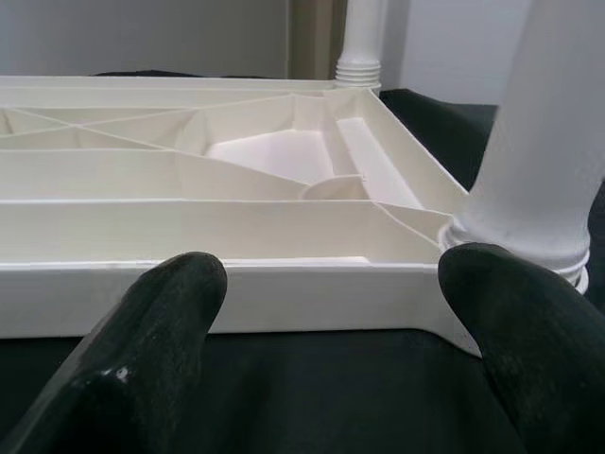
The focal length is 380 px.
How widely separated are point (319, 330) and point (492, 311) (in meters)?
0.09

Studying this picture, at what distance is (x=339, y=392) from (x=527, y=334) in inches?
3.33

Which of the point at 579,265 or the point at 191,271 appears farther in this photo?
the point at 579,265

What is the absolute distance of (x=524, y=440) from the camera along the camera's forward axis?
0.228ft

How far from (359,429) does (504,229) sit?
0.284 feet

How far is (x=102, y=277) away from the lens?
0.427 ft

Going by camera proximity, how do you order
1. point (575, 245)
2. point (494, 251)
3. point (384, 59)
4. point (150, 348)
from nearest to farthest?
1. point (150, 348)
2. point (494, 251)
3. point (575, 245)
4. point (384, 59)

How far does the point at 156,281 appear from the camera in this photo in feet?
0.24

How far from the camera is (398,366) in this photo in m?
0.15

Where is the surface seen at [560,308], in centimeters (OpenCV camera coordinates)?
(4.4, 1.5, 6.5)

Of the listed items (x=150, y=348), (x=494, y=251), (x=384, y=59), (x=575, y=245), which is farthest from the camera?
(x=384, y=59)

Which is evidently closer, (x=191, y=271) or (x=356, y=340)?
(x=191, y=271)

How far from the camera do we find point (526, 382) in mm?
67

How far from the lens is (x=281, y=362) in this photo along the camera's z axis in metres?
0.15

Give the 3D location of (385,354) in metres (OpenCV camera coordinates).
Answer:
(0.032, 0.052, 0.150)

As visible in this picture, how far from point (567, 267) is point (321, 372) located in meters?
0.10

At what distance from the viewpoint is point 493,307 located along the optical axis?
79mm

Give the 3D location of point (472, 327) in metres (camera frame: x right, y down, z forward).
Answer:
(0.040, 0.025, 0.089)

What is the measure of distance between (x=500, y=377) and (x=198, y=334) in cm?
6.3

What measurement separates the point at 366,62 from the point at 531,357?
47.5 cm

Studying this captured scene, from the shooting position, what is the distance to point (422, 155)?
24.2 centimetres

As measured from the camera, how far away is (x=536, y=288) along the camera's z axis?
71mm

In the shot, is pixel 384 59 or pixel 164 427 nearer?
pixel 164 427
